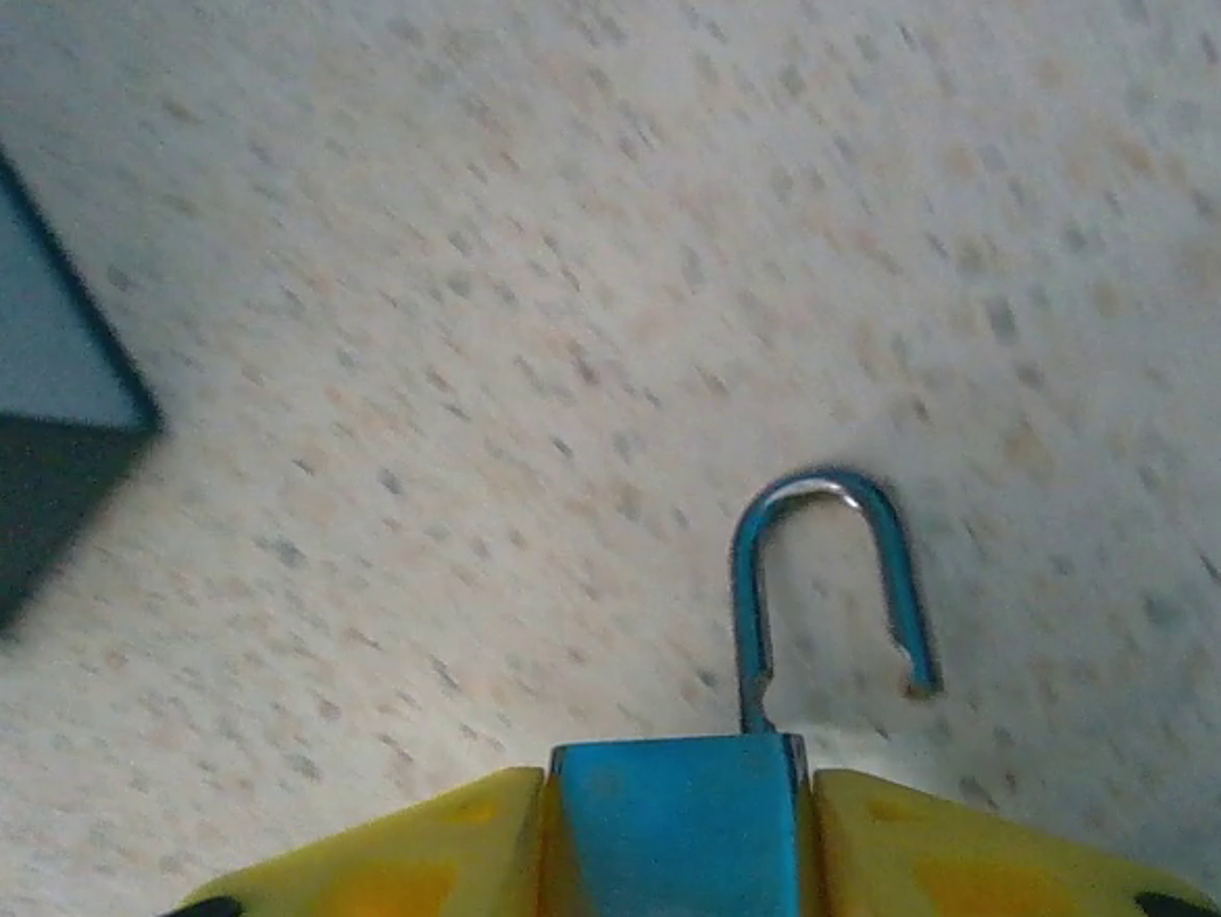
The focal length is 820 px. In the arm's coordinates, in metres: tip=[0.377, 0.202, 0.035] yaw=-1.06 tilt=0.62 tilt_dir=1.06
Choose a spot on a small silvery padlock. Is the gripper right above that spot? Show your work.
Small silvery padlock: pixel (678, 876)
Where the gripper would land: (682, 811)
Gap right in the picture: about 0.004 m
Gap up in the picture: about -0.002 m
Picture right, in the arm's axes = (cos(yaw), sin(yaw)) = (cos(-1.06), sin(-1.06)) = (0.489, -0.872)
Picture up, in the arm's axes = (-sin(yaw), cos(yaw)) = (0.872, 0.489)
Move = gap right * picture right + gap up * picture up = 0.004 * (0.489, -0.872) + (-0.002) * (0.872, 0.489) = (0.000, -0.004) m
Goal = tip + move = (0.377, 0.202) + (0.000, -0.004) = (0.377, 0.198) m
Length of the move = sqrt(0.000^2 + (-0.004)^2) = 0.004 m
Lined up (within 0.02 m)? 0.004 < 0.02, so yes
